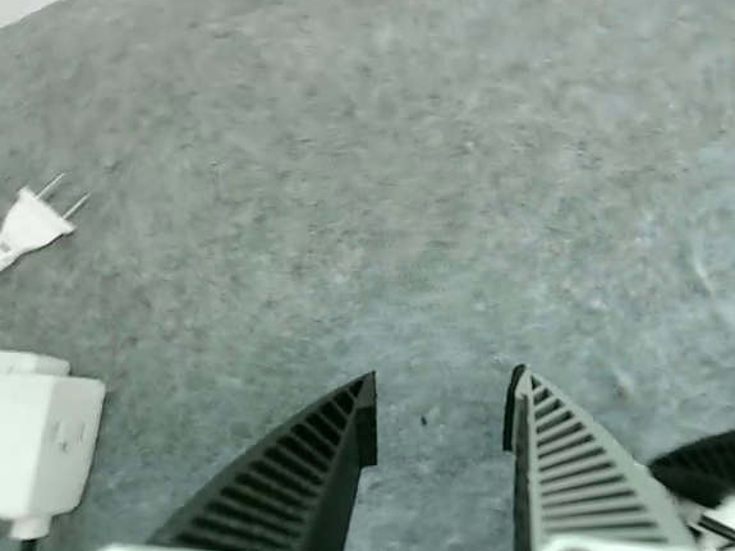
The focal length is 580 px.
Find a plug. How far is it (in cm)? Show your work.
Location: (49, 413)
Edge pixels: (52, 376), (52, 518)
Span in pixels = 518 - 376 = 142 px
Real span ≈ 5.0 cm
Distance = focal length · real span / span in pixels = 580 · 5.0 / 142 = 20.4 cm
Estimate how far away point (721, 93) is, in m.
0.210
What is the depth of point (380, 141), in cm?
23.4
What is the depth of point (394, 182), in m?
0.227
